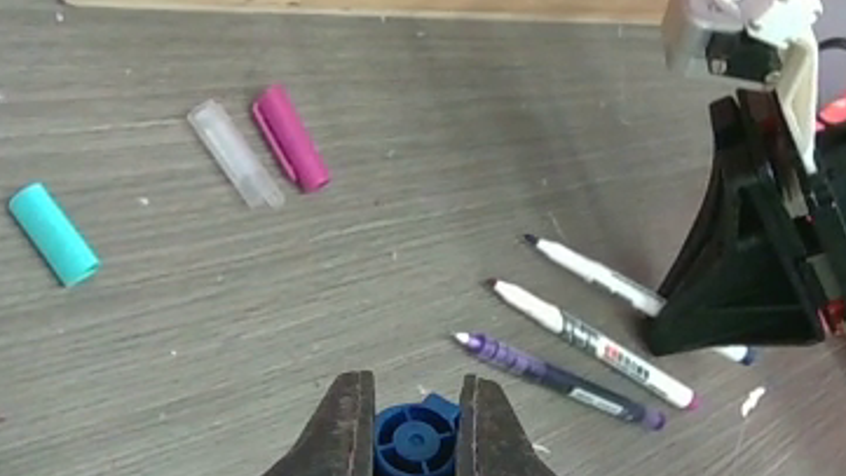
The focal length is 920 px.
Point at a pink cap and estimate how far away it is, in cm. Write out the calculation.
Location: (277, 120)
Endpoints: (263, 92), (315, 190)
Span in the image = √((315 - 263)² + (190 - 92)²) = 111 px
True span ≈ 4.1 cm
Distance from the camera = focal length · true span / span in the image = 920 · 4.1 / 111 = 34.0 cm
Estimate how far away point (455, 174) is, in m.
0.407
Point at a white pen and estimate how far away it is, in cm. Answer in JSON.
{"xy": [575, 331], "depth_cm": 40.5}
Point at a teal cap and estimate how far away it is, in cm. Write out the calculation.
Location: (38, 214)
Endpoints: (20, 190), (86, 278)
Span in the image = √((86 - 20)² + (278 - 190)²) = 110 px
True span ≈ 3.2 cm
Distance from the camera = focal length · true span / span in the image = 920 · 3.2 / 110 = 26.8 cm
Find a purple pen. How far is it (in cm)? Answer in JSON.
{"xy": [493, 350], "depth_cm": 36.9}
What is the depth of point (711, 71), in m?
0.327
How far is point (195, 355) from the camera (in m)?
0.295
